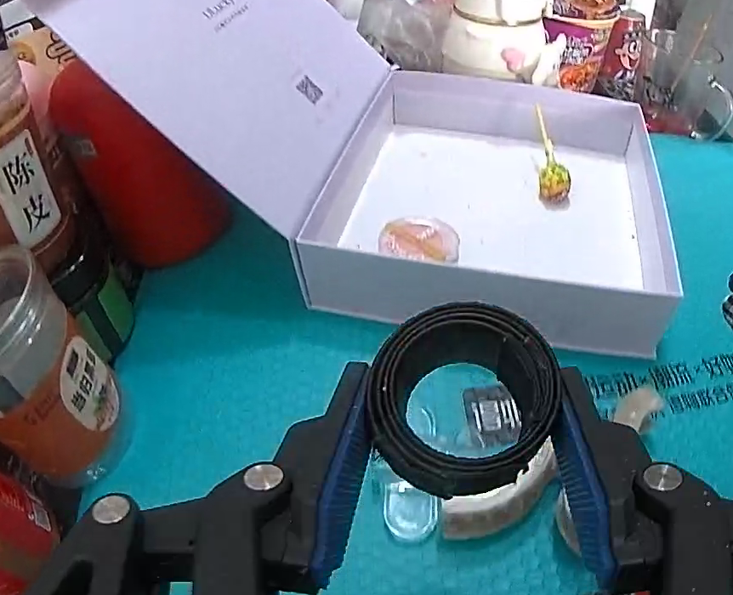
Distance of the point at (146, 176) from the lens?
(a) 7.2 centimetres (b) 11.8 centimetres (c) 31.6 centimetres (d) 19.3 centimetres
c
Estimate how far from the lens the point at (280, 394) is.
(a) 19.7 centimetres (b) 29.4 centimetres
b
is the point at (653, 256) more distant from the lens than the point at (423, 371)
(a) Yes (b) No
a
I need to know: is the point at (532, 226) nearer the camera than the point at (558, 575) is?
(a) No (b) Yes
a
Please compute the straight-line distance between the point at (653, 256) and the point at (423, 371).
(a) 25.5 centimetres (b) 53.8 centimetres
a
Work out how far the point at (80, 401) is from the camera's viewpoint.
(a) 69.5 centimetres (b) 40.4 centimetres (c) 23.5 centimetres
c
